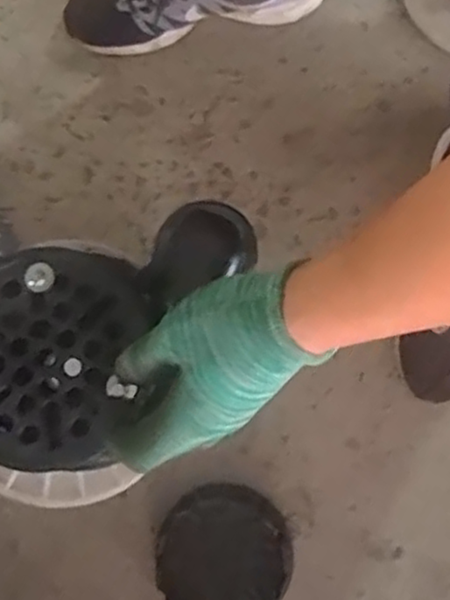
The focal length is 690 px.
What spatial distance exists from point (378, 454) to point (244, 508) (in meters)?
0.146

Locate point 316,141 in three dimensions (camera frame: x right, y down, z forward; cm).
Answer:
(10.1, -17.6, 73.7)

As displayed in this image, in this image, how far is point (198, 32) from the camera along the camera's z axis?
750 mm

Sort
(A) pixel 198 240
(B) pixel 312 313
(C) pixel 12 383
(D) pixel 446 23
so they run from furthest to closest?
(D) pixel 446 23 > (A) pixel 198 240 > (C) pixel 12 383 > (B) pixel 312 313

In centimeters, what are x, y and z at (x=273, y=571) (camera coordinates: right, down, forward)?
(4.9, 25.5, 70.4)

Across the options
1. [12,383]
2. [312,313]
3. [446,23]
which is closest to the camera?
[312,313]

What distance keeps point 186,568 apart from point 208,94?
485 millimetres

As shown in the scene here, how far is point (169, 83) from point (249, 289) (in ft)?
1.517

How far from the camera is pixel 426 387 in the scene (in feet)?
2.220

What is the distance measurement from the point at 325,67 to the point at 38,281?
44.5 cm

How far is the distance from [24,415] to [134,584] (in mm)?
359

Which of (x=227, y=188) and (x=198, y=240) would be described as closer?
(x=198, y=240)

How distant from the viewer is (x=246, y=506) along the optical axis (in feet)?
2.292

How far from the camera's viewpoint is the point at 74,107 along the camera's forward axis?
0.771 m

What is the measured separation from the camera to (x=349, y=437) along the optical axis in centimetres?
73.1

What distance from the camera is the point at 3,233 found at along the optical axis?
29.70 inches

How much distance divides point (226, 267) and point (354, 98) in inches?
13.46

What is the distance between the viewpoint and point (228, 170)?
0.748 metres

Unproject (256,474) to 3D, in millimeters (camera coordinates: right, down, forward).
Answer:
(35, 174, 740)

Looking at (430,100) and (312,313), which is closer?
(312,313)

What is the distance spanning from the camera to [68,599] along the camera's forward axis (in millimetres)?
749

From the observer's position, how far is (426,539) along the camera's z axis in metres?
0.717

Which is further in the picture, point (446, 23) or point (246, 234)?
point (446, 23)
